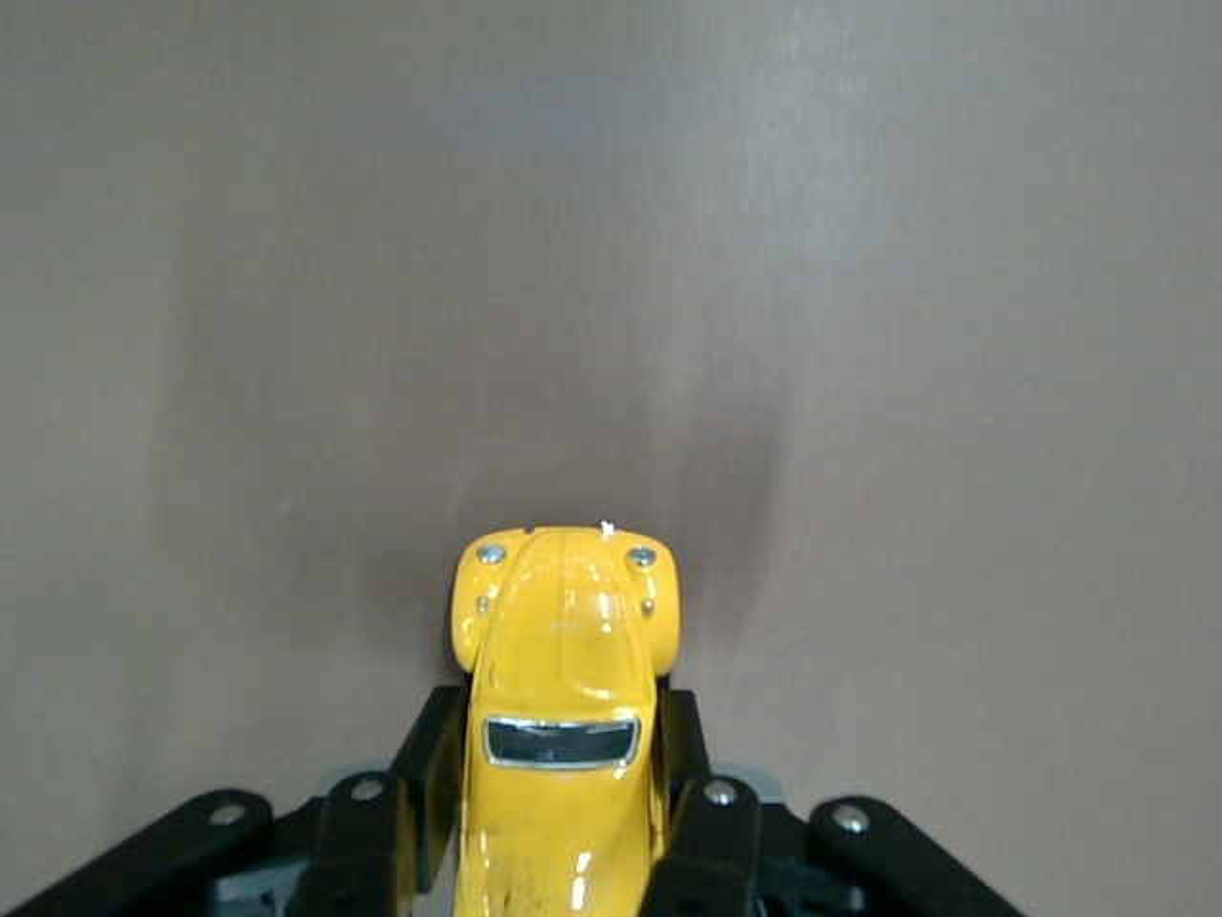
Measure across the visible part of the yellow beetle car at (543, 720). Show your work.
Real span ≈ 3.4 cm
Opposite edges: (468, 720), (653, 720)
Span in the image = 653 − 468 = 185 px
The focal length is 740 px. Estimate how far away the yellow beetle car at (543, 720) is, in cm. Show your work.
Distance = focal length × real span ÷ span in the image = 740 × 3.4 ÷ 185 = 13.6 cm
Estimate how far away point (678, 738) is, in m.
0.135
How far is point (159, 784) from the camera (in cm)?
16.5
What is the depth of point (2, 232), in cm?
16.0
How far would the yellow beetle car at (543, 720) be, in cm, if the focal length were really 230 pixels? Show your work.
Distance = focal length × real span ÷ span in the image = 230 × 3.4 ÷ 185 = 4.2 cm
